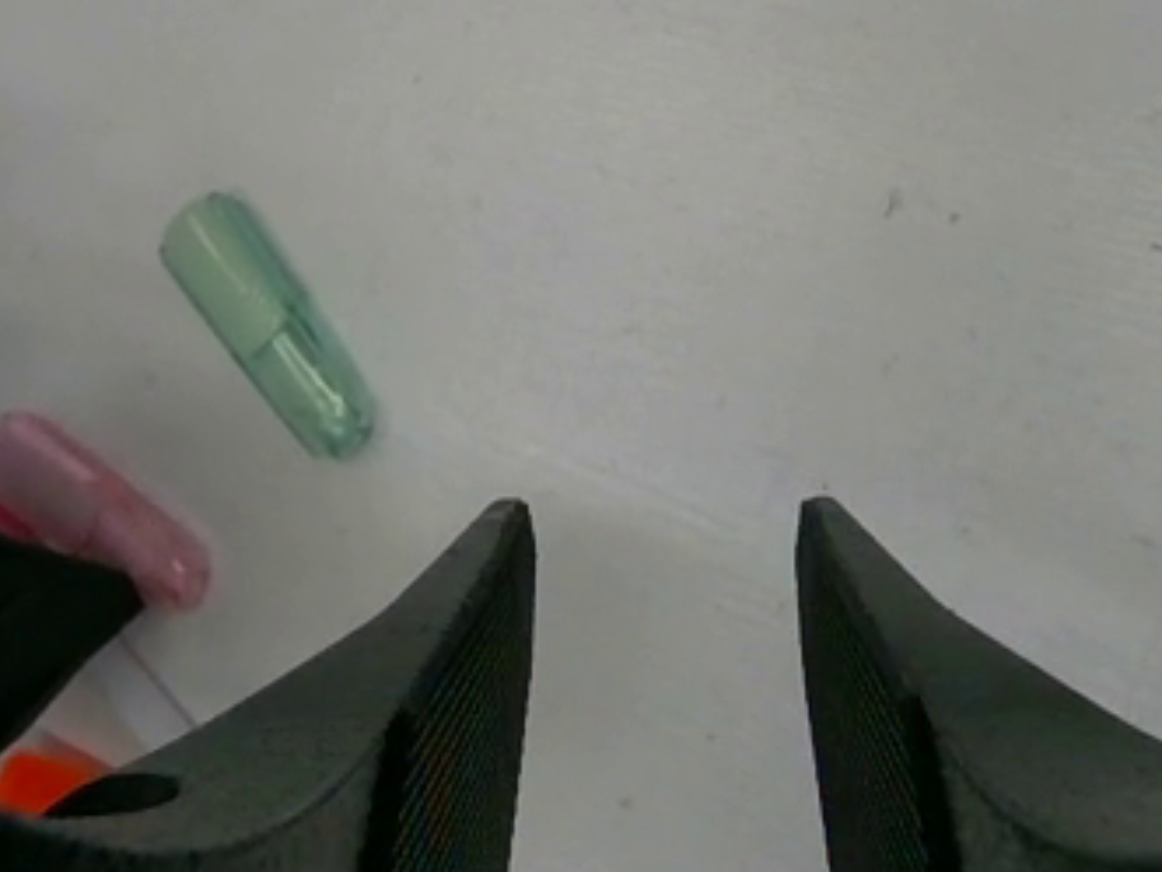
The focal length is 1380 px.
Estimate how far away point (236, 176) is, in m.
0.39
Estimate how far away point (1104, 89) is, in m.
0.31
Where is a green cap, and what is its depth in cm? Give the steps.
Pixel: (267, 323)
Edge pixels: (235, 355), (314, 298)
Span in pixels = √((314 − 235)² + (355 − 298)²) = 97 px
Real span ≈ 2.7 cm
Depth = focal length × real span / span in pixels = 1380 × 2.7 / 97 = 38.4 cm
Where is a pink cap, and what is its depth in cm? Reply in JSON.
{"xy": [92, 509], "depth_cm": 38.6}
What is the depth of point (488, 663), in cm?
10.7
